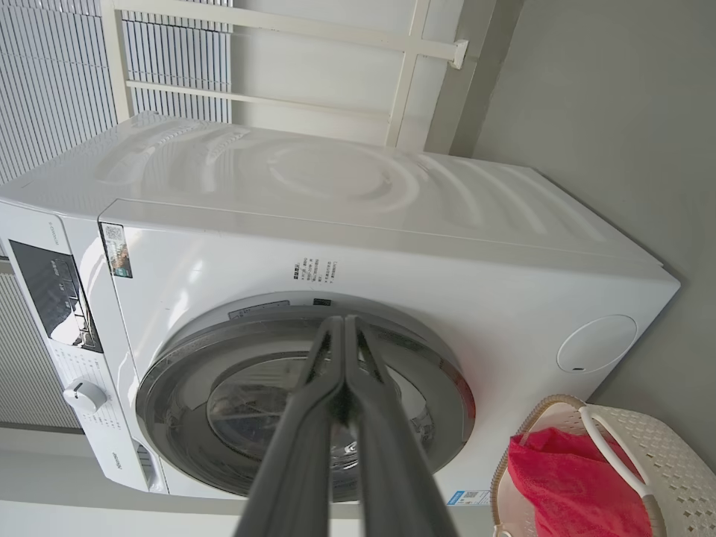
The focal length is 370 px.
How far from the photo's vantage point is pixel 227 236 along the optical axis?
38.1 cm

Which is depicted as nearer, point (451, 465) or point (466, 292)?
point (466, 292)

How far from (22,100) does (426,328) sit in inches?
52.86

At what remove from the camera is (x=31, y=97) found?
0.989 metres

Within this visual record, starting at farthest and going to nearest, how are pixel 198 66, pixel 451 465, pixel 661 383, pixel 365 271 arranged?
pixel 198 66 > pixel 451 465 > pixel 661 383 > pixel 365 271

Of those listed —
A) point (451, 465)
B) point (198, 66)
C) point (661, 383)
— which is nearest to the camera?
point (661, 383)

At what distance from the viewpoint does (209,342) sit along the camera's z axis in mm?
401

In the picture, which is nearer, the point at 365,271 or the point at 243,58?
the point at 365,271

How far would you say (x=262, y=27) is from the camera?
3.090 feet

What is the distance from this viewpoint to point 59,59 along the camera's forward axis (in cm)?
95.0

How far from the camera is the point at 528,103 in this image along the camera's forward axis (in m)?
0.892

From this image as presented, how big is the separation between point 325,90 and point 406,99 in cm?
25.0

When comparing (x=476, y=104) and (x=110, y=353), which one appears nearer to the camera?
(x=110, y=353)

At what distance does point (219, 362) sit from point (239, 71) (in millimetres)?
963

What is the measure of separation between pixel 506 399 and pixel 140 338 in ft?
1.691

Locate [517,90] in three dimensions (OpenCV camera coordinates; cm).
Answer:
(40.4, -45.2, 94.7)

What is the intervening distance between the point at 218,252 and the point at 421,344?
25.0 cm

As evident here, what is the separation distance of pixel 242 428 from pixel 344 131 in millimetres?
933

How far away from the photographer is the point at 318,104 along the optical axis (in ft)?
3.735

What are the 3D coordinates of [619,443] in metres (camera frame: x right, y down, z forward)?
(0.265, 0.178, 0.380)

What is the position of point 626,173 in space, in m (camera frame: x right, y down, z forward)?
(0.427, -0.152, 0.601)

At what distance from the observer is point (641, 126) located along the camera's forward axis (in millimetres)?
577

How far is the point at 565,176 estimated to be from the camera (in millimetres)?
746
